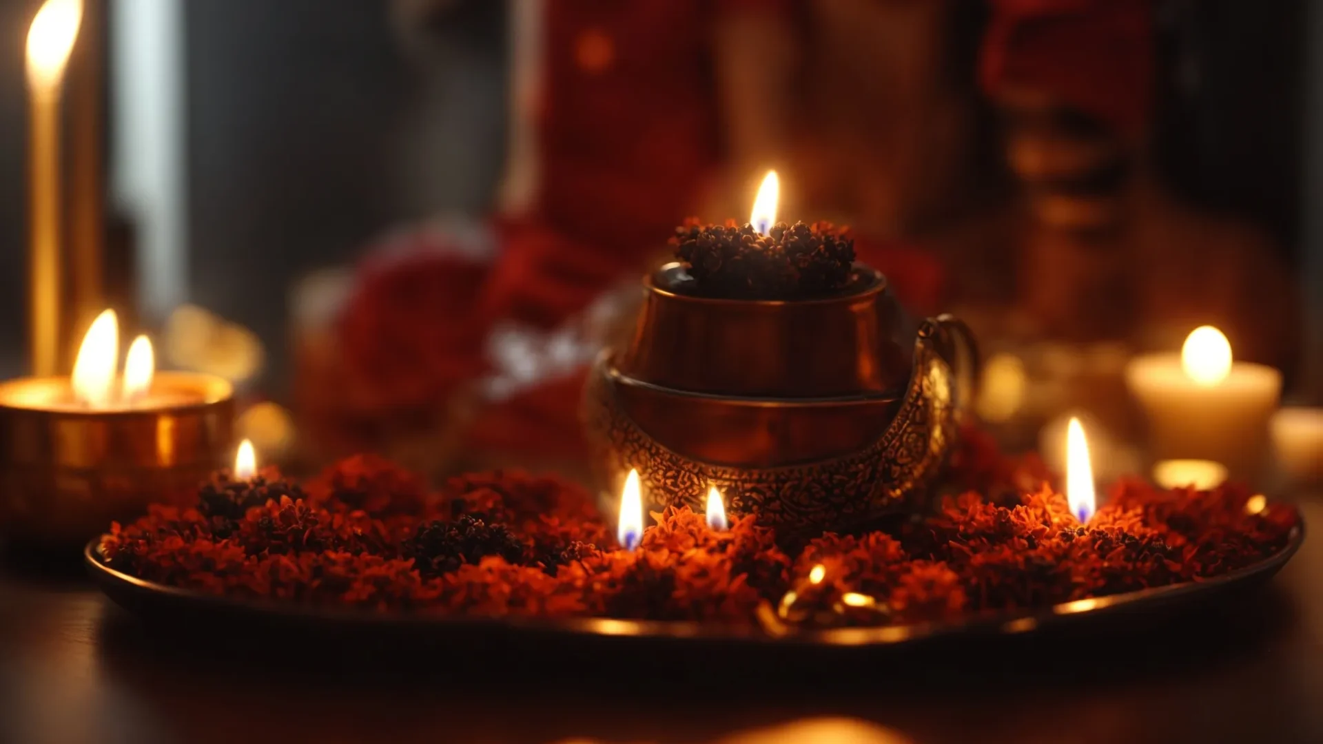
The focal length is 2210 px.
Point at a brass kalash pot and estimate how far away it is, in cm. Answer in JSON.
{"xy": [779, 401], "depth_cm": 56.5}
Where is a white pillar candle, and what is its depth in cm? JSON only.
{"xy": [1206, 403], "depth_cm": 77.7}
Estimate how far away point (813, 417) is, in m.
0.567
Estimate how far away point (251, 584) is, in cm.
53.9
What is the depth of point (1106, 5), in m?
1.060
